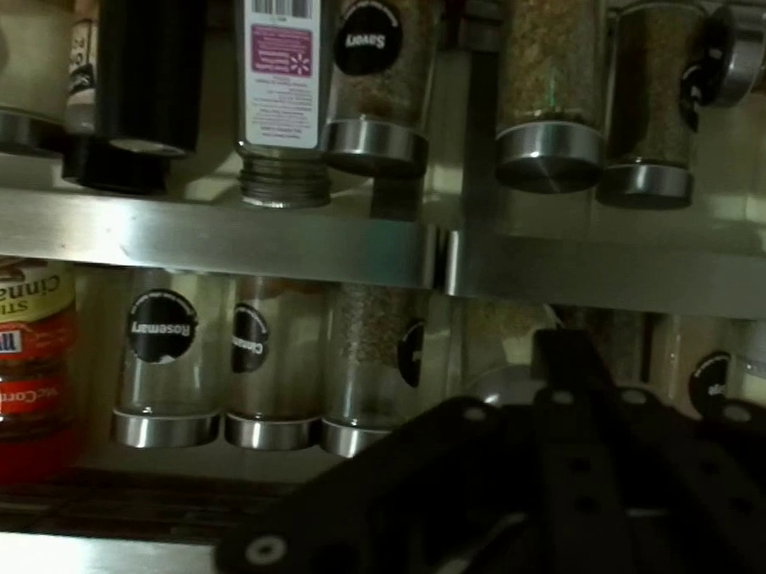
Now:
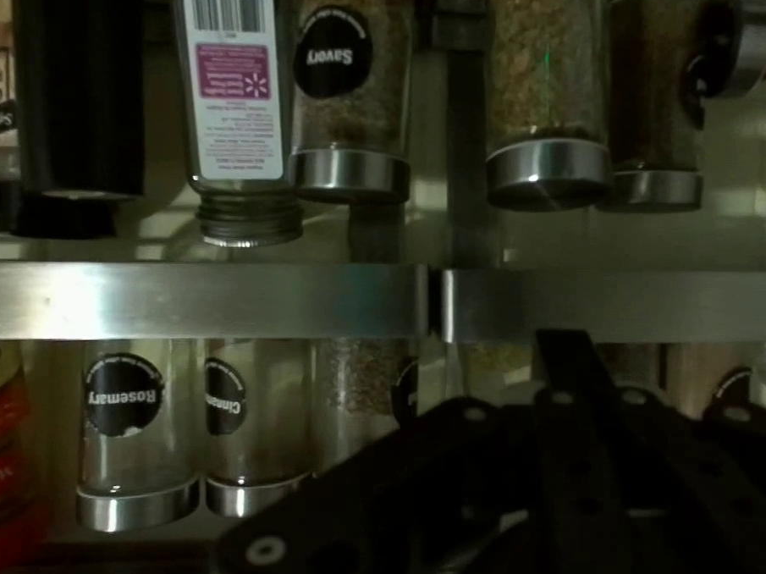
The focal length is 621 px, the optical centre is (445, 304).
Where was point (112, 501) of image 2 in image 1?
[144, 420]
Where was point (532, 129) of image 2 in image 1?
[536, 112]
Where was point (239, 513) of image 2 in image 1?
[254, 445]
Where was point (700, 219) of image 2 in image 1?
[694, 219]
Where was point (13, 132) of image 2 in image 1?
[89, 91]
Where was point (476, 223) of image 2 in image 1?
[487, 208]
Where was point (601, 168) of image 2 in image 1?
[596, 151]
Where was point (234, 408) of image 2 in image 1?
[257, 349]
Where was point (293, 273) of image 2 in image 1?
[319, 222]
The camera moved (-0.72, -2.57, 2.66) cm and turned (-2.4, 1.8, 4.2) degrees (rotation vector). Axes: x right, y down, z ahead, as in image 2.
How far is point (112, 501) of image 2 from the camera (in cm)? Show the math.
Match in image 1: (144, 420)
Lens distortion: small
Without the rotation = (144, 420) rotated by (2.4, -1.8, -4.2) degrees = (130, 417)
Shift in y = 417 - 501 = -84 px
Pixels from centre = 417 - 304 = 113 px
Depth = (focal length * move down - pixels from centre * move ahead) / shift = (621 * (-2.57) - 113 * 2.66) / (-84) = (-1595.97 - 300.58) / (-84) = -1896.55 / (-84) = 22.6 cm
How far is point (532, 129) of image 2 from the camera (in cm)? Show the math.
Match in image 1: (536, 112)
Lens distortion: small
Without the rotation = (536, 112) rotated by (2.4, -1.8, -4.2) degrees = (502, 78)
Shift in y = 78 - 129 = -51 px
Pixels from centre = 78 - 304 = -226 px
Depth = (focal length * move down - pixels from centre * move ahead) / shift = (621 * (-2.57) - (-226) * 2.66) / (-51) = (-1595.97 - (-601.16)) / (-51) = -994.81 / (-51) = 19.5 cm
